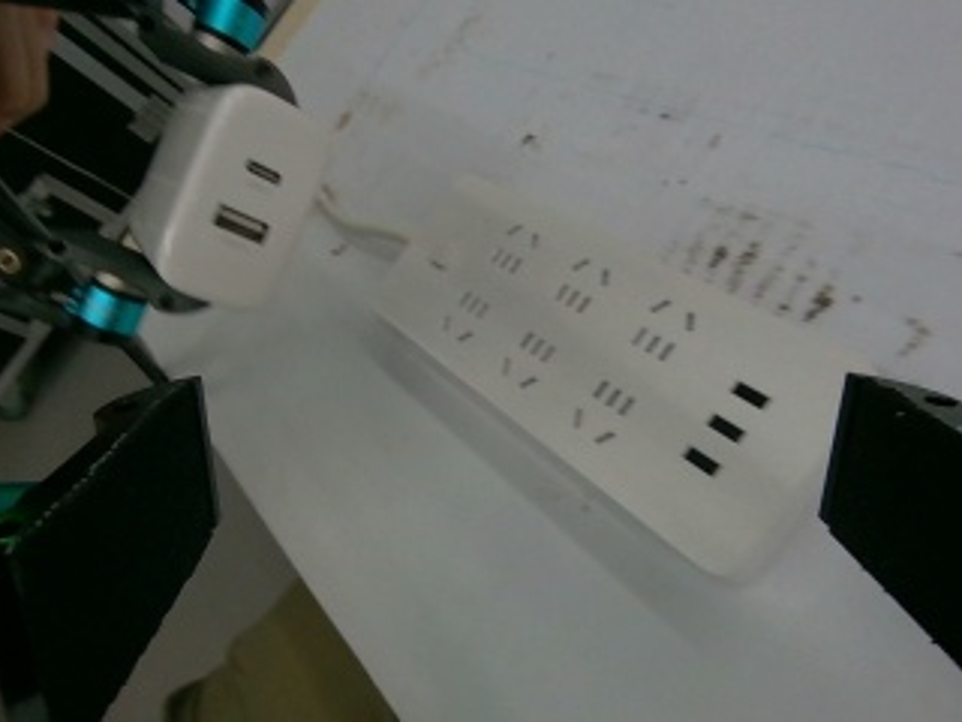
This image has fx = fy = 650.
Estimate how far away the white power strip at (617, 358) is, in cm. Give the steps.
Real span ≈ 8.4 cm
Edges: (567, 460), (663, 267)
Apparent span = √((663 - 567)² + (460 - 267)²) = 216 px
Distance = focal length · real span / apparent span = 650 · 8.4 / 216 = 25.3 cm
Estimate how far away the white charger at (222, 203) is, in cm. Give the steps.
Real span ≈ 4.7 cm
Edges: (183, 291), (272, 94)
Apparent span = √((272 - 183)² + (291 - 94)²) = 216 px
Distance = focal length · real span / apparent span = 650 · 4.7 / 216 = 14.1 cm
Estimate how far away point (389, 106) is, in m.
0.44
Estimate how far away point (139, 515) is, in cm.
7.7
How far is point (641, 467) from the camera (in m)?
0.23
